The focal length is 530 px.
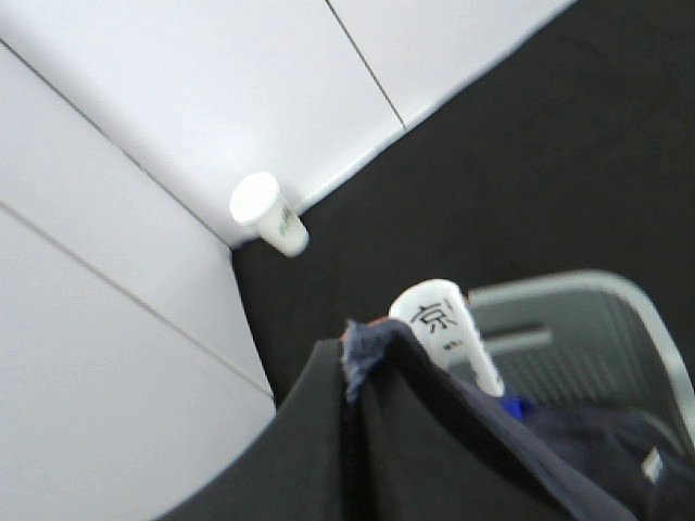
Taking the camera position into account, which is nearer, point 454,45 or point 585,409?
point 585,409

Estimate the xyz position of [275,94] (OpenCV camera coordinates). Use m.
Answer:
(-0.117, -0.236, 0.892)

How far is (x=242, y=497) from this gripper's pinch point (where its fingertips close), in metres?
0.059

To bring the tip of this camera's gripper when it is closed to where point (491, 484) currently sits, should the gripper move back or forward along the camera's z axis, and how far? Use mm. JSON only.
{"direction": "back", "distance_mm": 55}

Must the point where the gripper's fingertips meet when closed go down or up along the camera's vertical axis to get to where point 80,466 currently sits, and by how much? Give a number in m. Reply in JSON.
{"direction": "down", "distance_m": 0.129}

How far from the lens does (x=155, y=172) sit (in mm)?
914

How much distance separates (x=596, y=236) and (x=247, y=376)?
1.471ft

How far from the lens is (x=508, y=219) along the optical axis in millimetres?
703

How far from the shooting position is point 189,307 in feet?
2.165

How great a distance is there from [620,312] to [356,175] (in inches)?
25.31

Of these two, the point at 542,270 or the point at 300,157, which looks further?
the point at 300,157

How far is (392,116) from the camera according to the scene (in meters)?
0.969

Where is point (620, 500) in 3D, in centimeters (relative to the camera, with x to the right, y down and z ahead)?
(20.3, 19.5, 39.9)

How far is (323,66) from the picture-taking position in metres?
0.886

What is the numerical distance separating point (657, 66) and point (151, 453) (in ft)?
2.496

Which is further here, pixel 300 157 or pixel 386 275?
pixel 300 157

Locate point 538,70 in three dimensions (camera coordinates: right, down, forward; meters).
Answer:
(0.308, -0.267, 0.865)

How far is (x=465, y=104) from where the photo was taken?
91.5cm

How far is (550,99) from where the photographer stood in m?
0.804

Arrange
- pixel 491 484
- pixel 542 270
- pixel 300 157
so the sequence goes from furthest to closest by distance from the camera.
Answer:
pixel 300 157 → pixel 542 270 → pixel 491 484

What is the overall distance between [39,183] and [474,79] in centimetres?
70.1

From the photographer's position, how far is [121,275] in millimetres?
578

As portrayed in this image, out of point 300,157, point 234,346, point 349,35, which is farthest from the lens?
point 300,157

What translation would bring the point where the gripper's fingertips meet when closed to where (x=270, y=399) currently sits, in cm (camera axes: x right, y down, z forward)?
(-9.4, 17.5, 55.9)

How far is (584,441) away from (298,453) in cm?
43.6

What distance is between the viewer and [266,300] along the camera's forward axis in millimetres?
878
